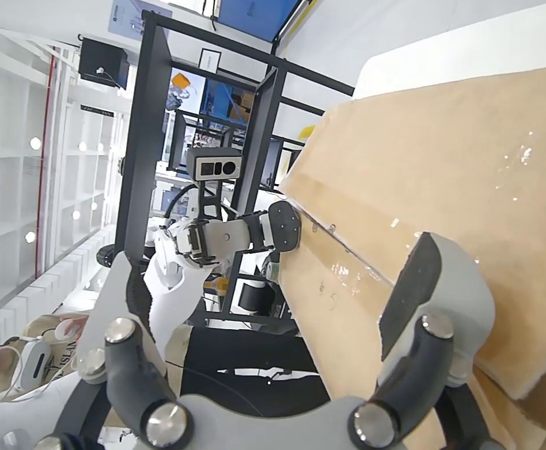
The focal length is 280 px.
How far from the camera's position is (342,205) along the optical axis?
0.694 ft

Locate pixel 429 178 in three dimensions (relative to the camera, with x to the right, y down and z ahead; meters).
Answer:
(0.086, -0.025, 0.147)

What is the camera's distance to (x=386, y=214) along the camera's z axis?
0.166 meters

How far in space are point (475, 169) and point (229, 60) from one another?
180.17 inches

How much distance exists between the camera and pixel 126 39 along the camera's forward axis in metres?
3.574

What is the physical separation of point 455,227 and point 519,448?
8.4 cm

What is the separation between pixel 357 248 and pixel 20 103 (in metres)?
6.126

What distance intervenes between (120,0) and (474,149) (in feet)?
15.618

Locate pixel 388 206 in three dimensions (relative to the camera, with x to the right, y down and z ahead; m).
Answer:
(0.071, -0.010, 0.168)

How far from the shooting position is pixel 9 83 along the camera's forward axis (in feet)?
13.136

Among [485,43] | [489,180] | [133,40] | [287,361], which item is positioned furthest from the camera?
[133,40]

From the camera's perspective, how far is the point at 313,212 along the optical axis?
24.8 cm

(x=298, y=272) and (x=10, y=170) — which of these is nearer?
(x=298, y=272)

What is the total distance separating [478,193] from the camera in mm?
120

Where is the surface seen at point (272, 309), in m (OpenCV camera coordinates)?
(-0.010, 0.496, 1.587)

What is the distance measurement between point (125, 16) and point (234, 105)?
5.763ft

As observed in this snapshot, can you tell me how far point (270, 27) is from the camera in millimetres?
3780

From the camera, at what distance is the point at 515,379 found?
8.3 cm

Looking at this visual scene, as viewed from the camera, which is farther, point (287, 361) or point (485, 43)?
point (287, 361)

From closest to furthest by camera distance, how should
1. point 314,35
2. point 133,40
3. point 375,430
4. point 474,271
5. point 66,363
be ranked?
point 375,430
point 474,271
point 66,363
point 314,35
point 133,40

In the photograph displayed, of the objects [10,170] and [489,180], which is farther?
[10,170]

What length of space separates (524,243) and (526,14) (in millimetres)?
339

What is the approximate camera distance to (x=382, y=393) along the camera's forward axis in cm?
6.3
